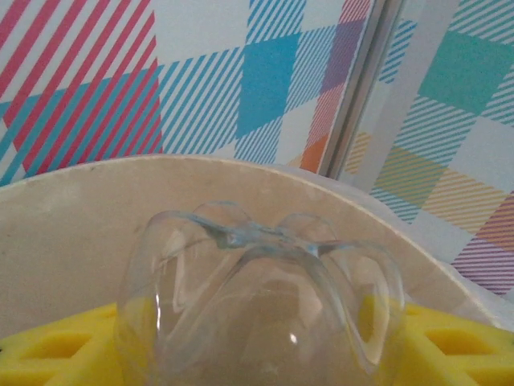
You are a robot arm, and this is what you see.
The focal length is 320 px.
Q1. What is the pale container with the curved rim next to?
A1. It is next to a surface with a colorful checked and striped pattern.

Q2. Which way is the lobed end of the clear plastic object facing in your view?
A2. Upward

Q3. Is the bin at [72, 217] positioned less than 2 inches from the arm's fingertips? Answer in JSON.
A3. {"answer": false}

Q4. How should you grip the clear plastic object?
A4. Gently, so the thin plastic isn't crushed

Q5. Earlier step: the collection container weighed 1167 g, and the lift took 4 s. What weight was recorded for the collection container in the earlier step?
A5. 1167 g

